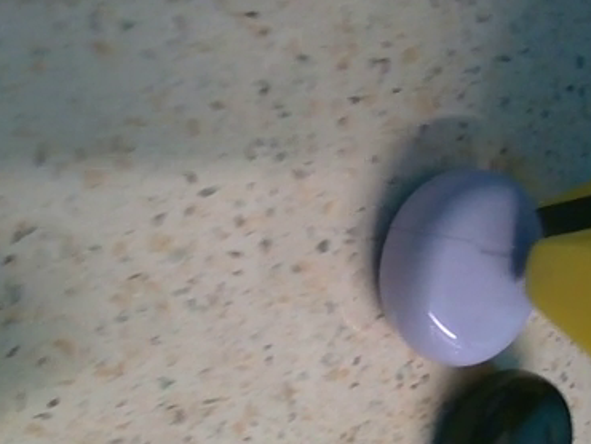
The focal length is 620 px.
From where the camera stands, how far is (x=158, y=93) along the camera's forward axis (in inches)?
4.59

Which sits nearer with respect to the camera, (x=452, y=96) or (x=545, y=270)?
(x=545, y=270)

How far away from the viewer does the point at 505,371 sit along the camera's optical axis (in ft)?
0.584

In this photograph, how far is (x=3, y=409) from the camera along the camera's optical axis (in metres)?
0.106

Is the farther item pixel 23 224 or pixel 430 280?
pixel 430 280

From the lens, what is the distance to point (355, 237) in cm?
14.8

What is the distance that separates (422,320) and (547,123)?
0.085m

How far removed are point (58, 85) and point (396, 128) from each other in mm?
77

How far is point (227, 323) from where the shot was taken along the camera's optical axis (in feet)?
0.426

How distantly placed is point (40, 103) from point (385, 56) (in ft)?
0.253

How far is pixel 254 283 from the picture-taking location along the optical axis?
133mm

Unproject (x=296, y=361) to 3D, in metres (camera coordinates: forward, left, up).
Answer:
(0.141, 0.000, -0.032)

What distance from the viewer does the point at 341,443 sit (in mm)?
152

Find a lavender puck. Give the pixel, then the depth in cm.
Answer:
[456, 285], 13.9 cm

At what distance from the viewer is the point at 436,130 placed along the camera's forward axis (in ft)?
0.522

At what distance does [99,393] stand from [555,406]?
0.128 metres

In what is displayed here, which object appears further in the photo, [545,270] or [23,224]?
[545,270]

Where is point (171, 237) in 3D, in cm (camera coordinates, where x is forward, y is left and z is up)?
(12.1, 2.4, -0.3)
